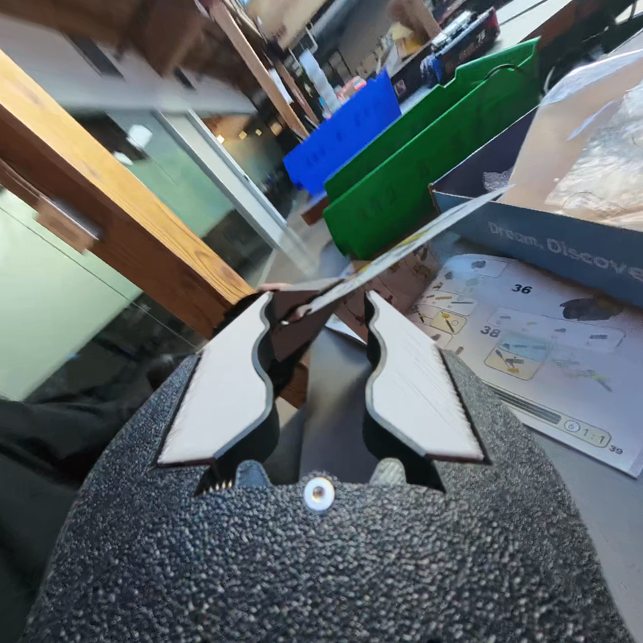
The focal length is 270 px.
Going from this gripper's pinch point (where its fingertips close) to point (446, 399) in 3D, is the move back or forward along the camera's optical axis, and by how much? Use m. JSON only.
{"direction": "back", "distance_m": 0.076}

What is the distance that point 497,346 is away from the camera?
0.632 ft

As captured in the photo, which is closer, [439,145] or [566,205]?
[566,205]

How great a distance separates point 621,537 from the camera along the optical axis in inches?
4.32

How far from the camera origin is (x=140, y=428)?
0.07m

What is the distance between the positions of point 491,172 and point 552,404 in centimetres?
23.5

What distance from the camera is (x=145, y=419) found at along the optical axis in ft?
0.23

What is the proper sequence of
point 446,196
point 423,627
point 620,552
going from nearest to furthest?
point 423,627 < point 620,552 < point 446,196

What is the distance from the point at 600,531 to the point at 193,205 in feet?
13.50

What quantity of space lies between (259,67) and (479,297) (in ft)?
17.43

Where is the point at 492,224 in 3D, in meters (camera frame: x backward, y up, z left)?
(-0.224, 0.081, -0.141)

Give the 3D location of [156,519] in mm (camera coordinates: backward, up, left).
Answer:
(-51, -37, 31)

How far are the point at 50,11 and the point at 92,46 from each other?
15.14 inches

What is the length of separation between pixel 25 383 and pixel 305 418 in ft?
6.50

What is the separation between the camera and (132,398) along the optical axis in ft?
1.33

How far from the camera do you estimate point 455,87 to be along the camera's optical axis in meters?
0.45

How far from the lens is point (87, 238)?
0.65 meters

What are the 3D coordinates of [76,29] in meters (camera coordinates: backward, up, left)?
(-2.963, 3.209, 2.690)

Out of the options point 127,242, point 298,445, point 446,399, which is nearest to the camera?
point 446,399

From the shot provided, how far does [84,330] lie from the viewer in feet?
5.92

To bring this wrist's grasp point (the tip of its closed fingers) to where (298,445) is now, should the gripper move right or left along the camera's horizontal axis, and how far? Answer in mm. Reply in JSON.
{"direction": "left", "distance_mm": 24}

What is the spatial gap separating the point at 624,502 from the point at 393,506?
0.14 meters

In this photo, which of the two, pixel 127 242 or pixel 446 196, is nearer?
pixel 446 196

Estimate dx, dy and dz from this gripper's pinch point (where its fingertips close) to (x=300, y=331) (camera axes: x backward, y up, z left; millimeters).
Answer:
(-100, -23, 19)

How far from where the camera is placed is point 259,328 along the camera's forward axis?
10.5 centimetres

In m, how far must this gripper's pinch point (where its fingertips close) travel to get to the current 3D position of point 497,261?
0.18

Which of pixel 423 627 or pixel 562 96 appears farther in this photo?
pixel 562 96
